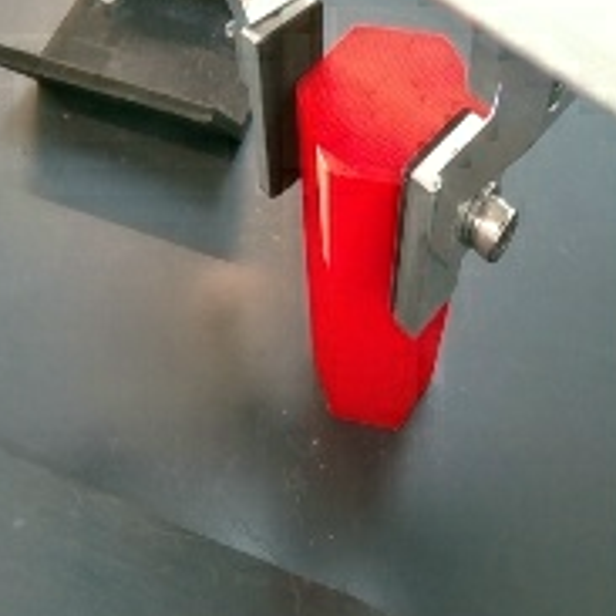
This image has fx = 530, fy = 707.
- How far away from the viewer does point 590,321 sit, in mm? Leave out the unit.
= 225
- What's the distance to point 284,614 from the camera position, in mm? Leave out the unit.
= 160
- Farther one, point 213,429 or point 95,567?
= point 213,429
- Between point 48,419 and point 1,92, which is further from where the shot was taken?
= point 1,92
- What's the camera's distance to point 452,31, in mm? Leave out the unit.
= 305
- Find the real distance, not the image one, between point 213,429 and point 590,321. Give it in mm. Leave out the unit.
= 165
